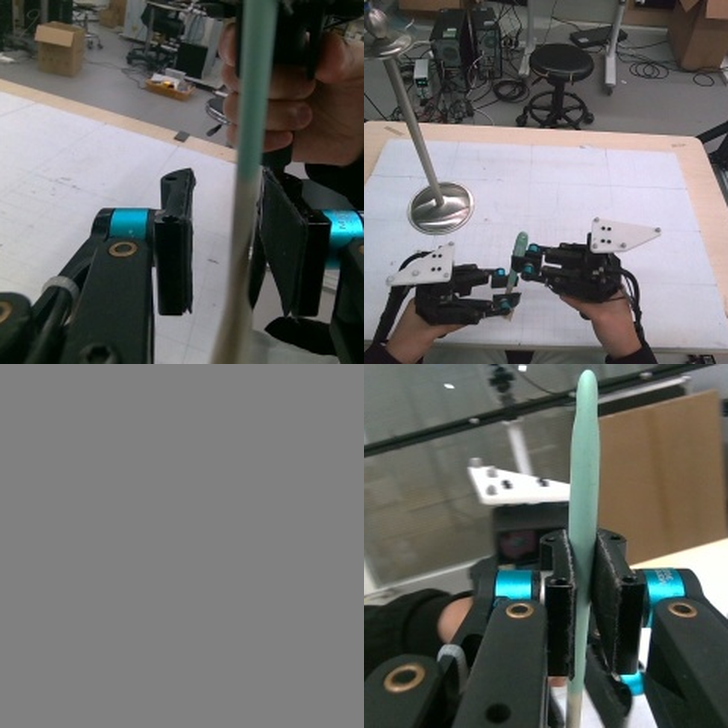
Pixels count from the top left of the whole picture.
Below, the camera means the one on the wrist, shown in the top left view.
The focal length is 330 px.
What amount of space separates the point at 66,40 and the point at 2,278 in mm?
2831

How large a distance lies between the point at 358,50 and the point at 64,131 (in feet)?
1.37

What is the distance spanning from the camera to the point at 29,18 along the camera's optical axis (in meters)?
3.55

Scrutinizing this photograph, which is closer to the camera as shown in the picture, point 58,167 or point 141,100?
point 58,167

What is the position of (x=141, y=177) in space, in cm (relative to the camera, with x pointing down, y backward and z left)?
(-0.5, -42.4, 5.1)

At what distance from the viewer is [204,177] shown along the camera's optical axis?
0.46m

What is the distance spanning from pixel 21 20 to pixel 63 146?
391.1 centimetres

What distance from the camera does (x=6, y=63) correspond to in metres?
2.79

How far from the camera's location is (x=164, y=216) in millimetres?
82

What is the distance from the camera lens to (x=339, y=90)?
0.607 feet

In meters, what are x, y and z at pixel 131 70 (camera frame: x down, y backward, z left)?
(-1.175, -3.490, 0.531)

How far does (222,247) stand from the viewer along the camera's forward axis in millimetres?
337

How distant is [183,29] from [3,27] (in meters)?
1.87

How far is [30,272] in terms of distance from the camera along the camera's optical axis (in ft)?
0.86

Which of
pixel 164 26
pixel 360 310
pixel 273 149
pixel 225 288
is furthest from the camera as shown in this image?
pixel 164 26

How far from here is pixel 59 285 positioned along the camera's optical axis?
0.222 feet

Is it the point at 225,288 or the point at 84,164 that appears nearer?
the point at 225,288
